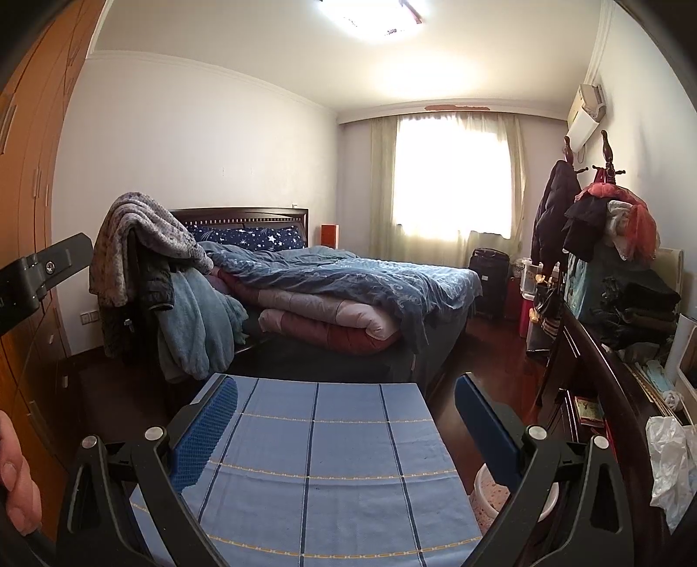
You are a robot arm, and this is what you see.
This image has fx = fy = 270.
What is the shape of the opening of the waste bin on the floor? Round
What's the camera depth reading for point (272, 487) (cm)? 36 cm
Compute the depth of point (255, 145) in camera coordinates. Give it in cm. 242 cm
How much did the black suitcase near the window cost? The photo does not show what the suitcase cost.
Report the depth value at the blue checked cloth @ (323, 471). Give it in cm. 40 cm
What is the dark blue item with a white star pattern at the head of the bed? It is a pillow.
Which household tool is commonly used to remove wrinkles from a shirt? A clothes iron
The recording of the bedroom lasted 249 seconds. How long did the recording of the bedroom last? 249 seconds
